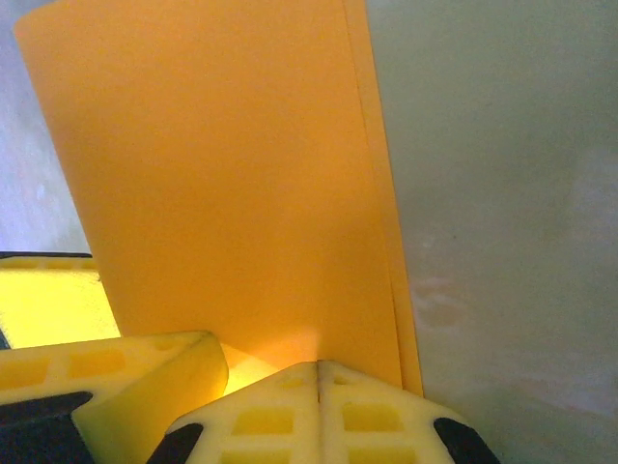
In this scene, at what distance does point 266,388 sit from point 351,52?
2.56 inches

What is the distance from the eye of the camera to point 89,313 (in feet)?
0.43

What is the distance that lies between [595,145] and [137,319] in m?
0.12

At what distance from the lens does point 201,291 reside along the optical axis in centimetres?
10.2

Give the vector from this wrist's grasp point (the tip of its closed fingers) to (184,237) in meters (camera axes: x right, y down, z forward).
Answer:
(-0.035, -0.035, 0.007)

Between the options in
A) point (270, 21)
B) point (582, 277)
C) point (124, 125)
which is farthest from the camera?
point (124, 125)

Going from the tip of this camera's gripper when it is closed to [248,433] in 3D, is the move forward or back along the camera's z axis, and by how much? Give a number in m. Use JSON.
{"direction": "back", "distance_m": 0.026}

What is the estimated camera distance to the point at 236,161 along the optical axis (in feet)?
0.28

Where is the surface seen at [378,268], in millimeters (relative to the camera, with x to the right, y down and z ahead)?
(13, 7, 73)

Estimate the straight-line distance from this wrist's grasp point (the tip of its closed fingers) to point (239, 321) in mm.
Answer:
25

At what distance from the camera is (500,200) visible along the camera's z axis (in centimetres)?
5.3

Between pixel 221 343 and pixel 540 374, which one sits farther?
pixel 221 343

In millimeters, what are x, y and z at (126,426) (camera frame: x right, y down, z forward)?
(-33, 34, 66)

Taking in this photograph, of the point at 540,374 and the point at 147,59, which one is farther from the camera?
the point at 147,59

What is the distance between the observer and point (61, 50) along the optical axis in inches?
3.92

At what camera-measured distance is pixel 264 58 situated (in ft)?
0.24

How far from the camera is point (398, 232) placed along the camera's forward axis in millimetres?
67

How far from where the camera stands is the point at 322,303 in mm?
84

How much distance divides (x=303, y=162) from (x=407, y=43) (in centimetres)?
3.0

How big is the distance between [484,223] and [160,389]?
0.07 meters

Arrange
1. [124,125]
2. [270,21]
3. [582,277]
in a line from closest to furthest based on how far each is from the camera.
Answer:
[582,277], [270,21], [124,125]

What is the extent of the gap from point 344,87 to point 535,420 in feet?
0.21

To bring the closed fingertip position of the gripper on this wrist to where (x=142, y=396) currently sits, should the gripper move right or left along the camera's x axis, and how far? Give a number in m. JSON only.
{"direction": "left", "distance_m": 0.034}

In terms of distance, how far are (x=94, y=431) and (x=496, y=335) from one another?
0.07 meters

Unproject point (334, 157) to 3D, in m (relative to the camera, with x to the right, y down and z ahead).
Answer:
(0.004, -0.014, 0.071)

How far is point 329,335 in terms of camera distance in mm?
86

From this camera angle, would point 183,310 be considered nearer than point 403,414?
No
